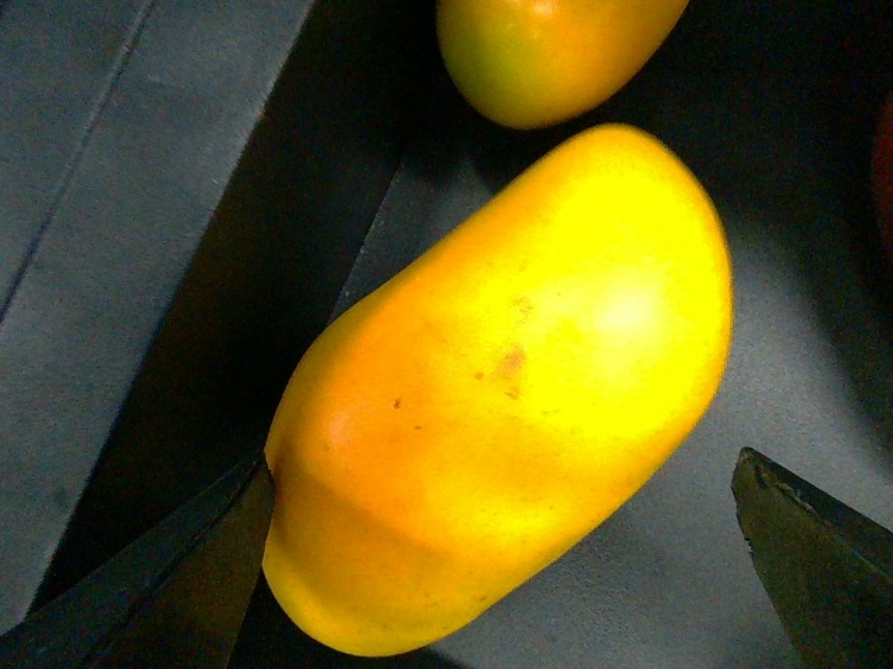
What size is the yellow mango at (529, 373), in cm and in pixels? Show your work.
True size ~ 9.9 cm
Opposite edges: (268, 579), (720, 223)
Apparent size = sqrt((720 - 268)**2 + (579 - 223)**2) = 575 px
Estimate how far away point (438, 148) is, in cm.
15.3
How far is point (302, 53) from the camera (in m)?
0.09
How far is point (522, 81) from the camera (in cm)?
10.9
